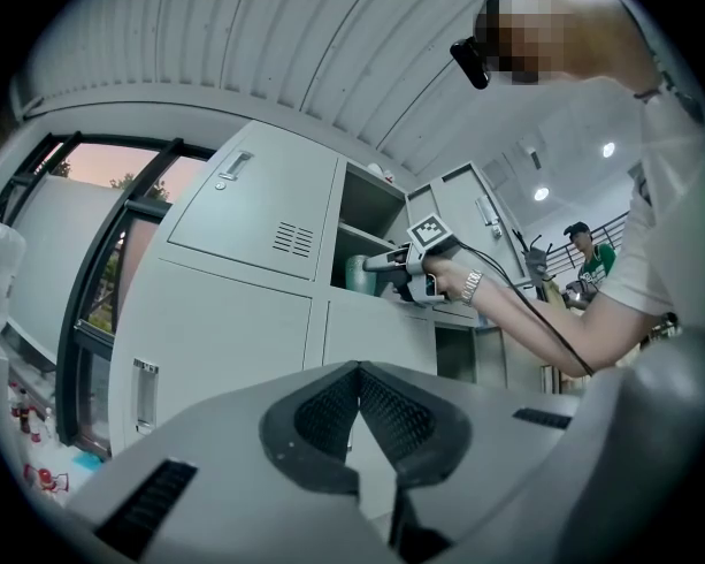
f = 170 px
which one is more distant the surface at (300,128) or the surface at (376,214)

the surface at (300,128)

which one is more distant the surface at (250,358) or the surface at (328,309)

the surface at (328,309)

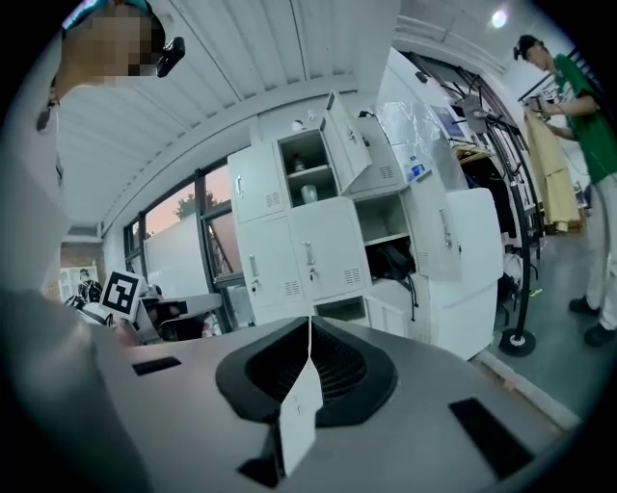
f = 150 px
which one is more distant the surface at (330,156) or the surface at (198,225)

the surface at (198,225)

